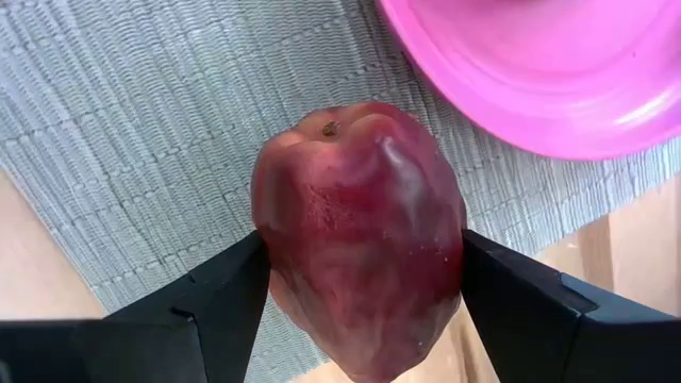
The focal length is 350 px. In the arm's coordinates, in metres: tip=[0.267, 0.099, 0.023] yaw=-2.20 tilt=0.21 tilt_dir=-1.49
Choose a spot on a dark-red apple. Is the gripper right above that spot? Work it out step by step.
Dark-red apple: pixel (360, 278)
Going straight down, the gripper lands at: (372, 250)
Error right in the image ≈ -0.010 m
Error up in the image ≈ 0.003 m
Image right, in the arm's axes = (cos(yaw), sin(yaw)) = (cos(-2.20), sin(-2.20)) = (-0.589, -0.808)
Image up, in the arm's axes = (-sin(yaw), cos(yaw)) = (0.808, -0.589)
Move = error right · image right + error up · image up = -0.010 · (-0.589, -0.808) + 0.003 · (0.808, -0.589) = (0.008, 0.006) m
Target = tip + move = (0.267, 0.099) + (0.008, 0.006) = (0.275, 0.105) m
Length of the move = √(0.008² + 0.006²) = 0.010 m
Lined up (within 0.02 m)? 0.010 < 0.02, so yes
